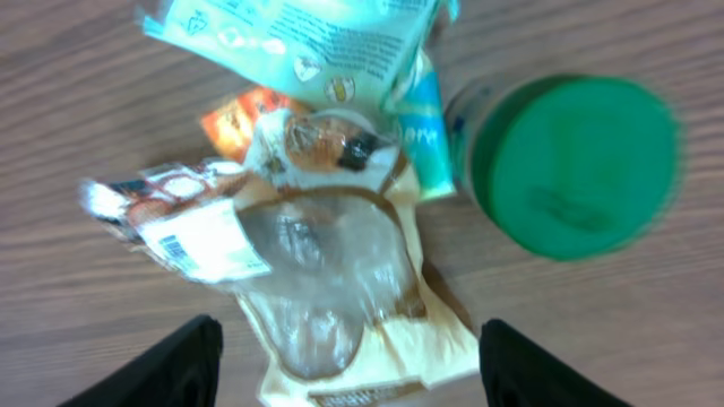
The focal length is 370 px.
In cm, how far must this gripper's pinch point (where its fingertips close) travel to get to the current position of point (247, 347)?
18.8

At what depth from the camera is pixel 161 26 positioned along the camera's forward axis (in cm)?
15.5

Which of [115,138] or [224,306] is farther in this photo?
[224,306]

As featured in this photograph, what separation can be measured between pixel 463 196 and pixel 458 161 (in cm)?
5.8

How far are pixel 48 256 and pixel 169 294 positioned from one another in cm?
7.8

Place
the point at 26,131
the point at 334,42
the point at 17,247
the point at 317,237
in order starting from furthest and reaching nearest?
the point at 17,247 → the point at 26,131 → the point at 317,237 → the point at 334,42

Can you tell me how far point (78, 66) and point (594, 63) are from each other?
27.7 centimetres

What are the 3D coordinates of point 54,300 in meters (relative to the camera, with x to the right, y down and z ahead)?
(-0.201, 0.065, 0.240)

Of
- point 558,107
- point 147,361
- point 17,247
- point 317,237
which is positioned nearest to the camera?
point 147,361

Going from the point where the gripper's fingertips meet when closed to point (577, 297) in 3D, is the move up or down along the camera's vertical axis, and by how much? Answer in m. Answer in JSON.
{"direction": "down", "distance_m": 0.029}

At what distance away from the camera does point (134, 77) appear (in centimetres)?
19.7

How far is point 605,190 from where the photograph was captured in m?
0.130

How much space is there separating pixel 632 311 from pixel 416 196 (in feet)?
0.603

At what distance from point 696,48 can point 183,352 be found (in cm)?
26.9

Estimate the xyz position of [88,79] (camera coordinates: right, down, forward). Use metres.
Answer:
(-0.146, -0.066, 0.197)

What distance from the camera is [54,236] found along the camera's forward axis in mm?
226

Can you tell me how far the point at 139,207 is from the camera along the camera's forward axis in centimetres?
16.5

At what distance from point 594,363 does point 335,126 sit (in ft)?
0.830

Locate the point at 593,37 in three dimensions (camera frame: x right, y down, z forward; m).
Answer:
(0.123, -0.086, 0.191)

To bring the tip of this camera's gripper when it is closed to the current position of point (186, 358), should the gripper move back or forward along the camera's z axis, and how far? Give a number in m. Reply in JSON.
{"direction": "back", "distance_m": 0.022}

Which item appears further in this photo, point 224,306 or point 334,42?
point 224,306

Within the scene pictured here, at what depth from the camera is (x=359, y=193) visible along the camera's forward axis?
0.162 metres

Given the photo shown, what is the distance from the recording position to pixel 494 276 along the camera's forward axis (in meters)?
0.236

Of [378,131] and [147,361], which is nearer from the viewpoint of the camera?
[147,361]

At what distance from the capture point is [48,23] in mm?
188

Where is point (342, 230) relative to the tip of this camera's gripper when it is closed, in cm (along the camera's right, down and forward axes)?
(-0.7, -2.2, 7.4)

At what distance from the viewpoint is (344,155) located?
15.4 cm
